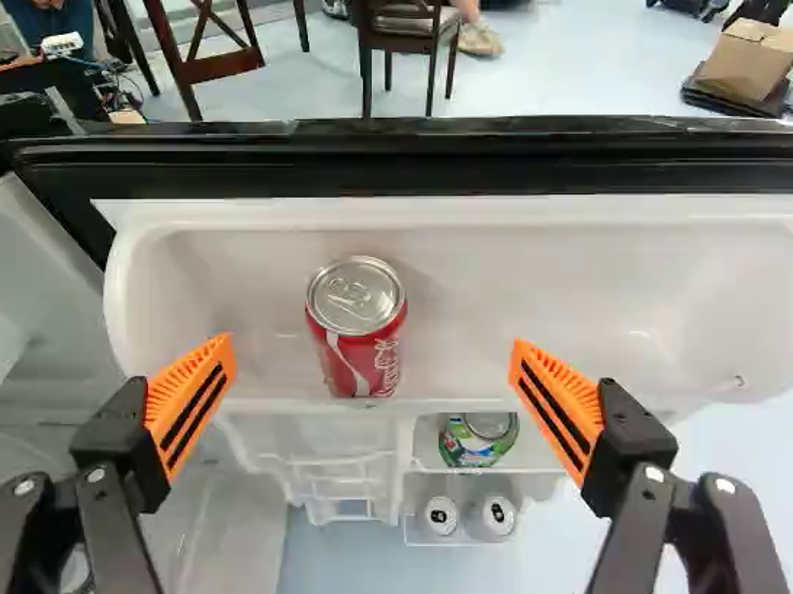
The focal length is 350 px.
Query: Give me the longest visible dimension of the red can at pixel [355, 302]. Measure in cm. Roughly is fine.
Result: 9 cm
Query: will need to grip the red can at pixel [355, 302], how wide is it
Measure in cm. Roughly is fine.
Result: 5 cm
